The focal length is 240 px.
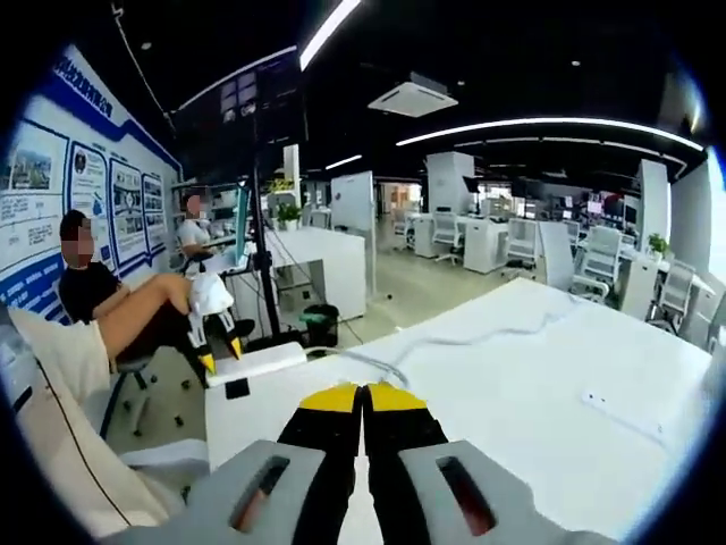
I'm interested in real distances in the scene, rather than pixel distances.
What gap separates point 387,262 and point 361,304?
6.383 ft

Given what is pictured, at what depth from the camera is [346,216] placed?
2.633m

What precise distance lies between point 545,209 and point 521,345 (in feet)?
16.450

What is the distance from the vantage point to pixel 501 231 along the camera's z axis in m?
3.235

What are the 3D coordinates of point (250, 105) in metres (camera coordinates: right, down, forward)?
(-0.360, -0.550, 0.561)

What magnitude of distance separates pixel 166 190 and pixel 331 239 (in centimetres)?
353.7

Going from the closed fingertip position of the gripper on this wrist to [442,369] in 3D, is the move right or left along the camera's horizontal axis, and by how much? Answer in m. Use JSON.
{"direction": "right", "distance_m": 0.147}

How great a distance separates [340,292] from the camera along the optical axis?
6.752ft

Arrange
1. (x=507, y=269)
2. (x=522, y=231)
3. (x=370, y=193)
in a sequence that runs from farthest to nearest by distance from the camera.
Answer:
(x=507, y=269)
(x=522, y=231)
(x=370, y=193)

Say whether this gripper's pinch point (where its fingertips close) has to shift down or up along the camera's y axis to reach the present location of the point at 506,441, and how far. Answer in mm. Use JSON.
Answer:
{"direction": "down", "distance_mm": 187}

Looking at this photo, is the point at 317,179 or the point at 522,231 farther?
the point at 317,179

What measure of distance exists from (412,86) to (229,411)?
308.7cm

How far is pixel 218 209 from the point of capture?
3712 millimetres

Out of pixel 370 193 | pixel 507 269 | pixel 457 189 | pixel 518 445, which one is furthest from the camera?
pixel 457 189

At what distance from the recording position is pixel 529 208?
10.857 feet

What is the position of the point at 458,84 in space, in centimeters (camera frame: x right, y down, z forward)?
(116.4, -230.4, 201.3)

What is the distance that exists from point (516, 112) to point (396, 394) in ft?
13.816

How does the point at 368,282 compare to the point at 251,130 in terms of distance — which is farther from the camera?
the point at 368,282

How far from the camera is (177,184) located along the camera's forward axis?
11.055 ft

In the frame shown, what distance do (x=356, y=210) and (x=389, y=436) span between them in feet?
8.110

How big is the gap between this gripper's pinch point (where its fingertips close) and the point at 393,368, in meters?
0.336

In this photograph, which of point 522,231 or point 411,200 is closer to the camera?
point 522,231

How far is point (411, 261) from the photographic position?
13.431 ft

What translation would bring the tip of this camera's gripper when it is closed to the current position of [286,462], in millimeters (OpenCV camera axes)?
(-32, -5, -80)

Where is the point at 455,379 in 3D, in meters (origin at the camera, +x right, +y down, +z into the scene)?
(0.174, 0.194, 0.394)

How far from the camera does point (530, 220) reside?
2631 millimetres

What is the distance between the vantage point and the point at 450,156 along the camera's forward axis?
181.93 inches
